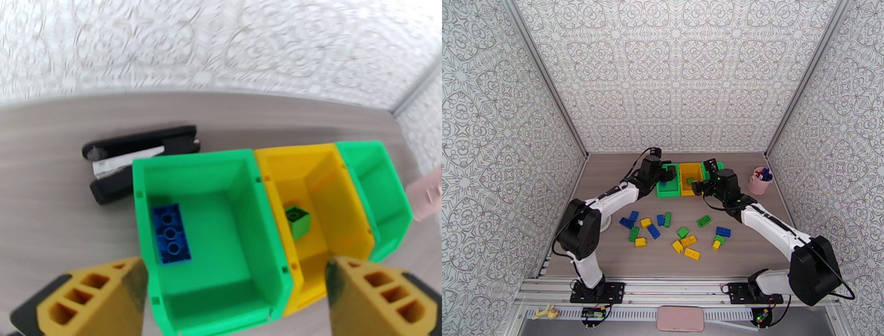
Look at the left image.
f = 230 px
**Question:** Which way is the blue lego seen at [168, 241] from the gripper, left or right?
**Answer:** Easy: left.

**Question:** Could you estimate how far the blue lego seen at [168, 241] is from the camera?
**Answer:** The camera is 8.7 in from the blue lego seen at [168, 241].

